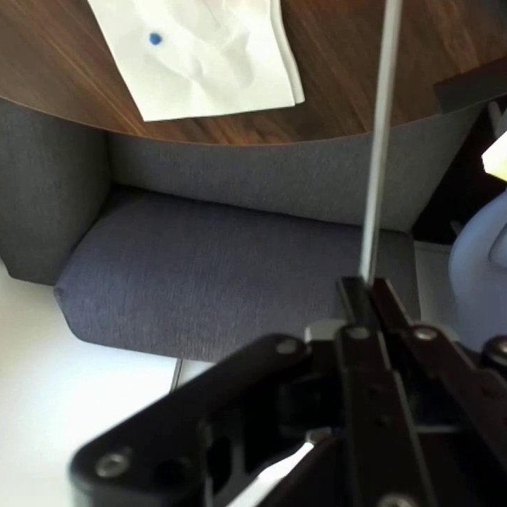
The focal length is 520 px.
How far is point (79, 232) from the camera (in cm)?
130.9
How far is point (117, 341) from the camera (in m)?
1.377
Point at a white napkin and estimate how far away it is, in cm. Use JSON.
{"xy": [217, 67], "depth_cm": 35.1}
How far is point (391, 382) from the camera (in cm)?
10.0
